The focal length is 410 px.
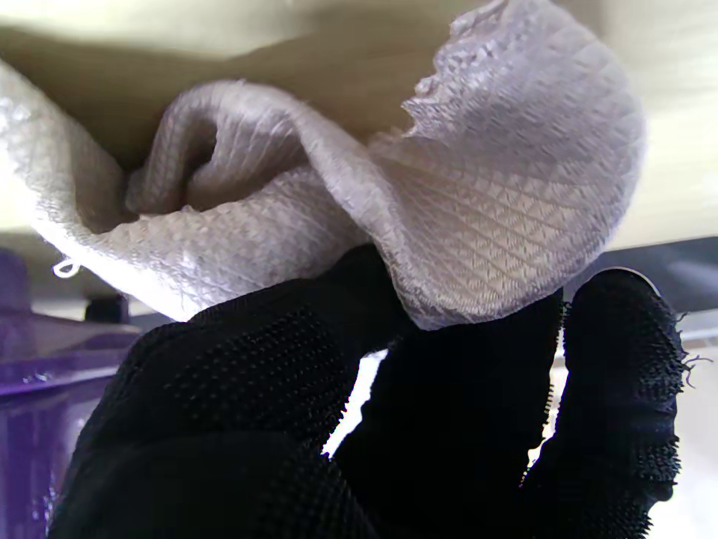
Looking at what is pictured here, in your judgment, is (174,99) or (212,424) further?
(174,99)

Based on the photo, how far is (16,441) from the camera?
0.16 metres

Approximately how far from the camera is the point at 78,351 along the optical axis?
195 mm

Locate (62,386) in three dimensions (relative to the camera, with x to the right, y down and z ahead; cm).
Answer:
(-13.6, 5.4, 18.4)

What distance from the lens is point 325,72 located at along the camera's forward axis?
3.89 inches

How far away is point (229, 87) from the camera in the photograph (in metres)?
0.10

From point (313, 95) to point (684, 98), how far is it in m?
0.12

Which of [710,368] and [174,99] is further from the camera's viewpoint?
[710,368]

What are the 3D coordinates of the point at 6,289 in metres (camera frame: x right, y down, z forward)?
(-0.164, 0.009, 0.186)

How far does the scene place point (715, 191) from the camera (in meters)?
0.27

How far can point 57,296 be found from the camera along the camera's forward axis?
11.98 inches

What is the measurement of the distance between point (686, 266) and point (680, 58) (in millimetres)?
584

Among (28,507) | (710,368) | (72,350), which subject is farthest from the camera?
(710,368)

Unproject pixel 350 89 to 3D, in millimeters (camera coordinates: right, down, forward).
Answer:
(-2, -46, 106)

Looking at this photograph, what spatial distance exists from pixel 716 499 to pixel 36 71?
70.1cm

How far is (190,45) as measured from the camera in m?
0.09

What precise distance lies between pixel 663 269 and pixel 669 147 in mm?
482

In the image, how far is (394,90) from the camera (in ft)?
0.36

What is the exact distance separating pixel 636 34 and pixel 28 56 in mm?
138

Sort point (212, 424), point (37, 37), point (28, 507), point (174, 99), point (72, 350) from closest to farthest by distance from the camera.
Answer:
point (212, 424) < point (37, 37) < point (174, 99) < point (28, 507) < point (72, 350)

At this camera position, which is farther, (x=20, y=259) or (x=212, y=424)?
(x=20, y=259)

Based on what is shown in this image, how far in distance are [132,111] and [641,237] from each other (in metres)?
0.45

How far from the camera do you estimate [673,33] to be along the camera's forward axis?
0.10m
